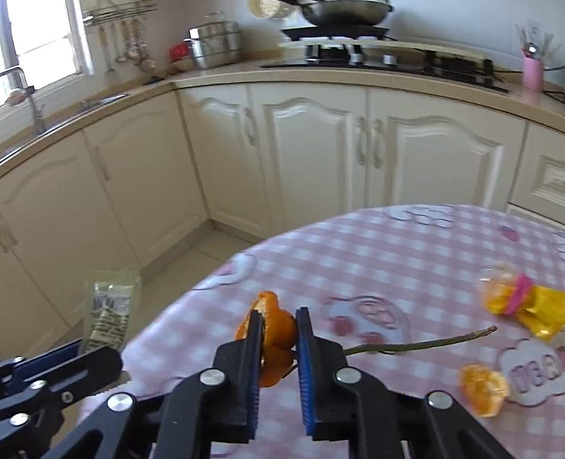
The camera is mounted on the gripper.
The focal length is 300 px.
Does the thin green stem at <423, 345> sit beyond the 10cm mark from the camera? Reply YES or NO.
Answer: YES
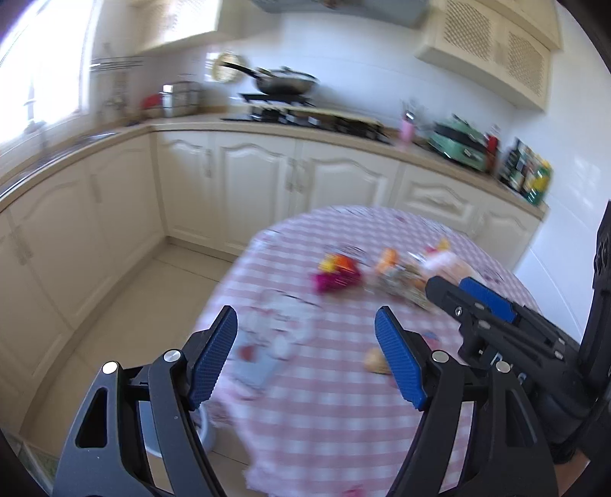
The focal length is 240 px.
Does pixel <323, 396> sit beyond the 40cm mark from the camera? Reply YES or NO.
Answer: NO
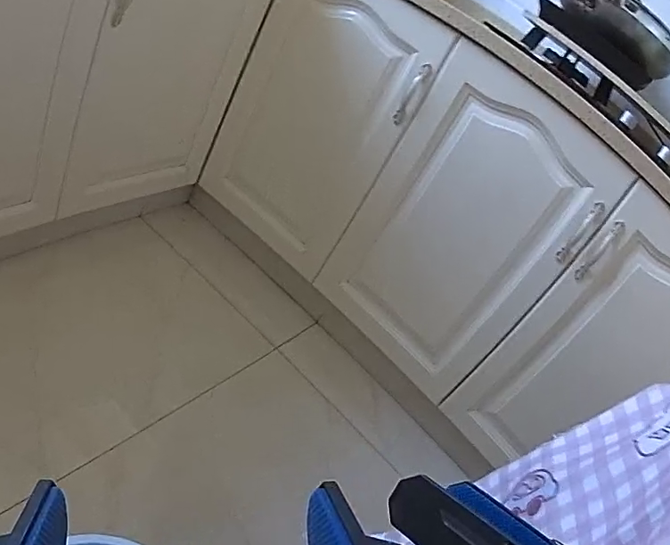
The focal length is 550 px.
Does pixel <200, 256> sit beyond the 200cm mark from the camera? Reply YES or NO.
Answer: NO
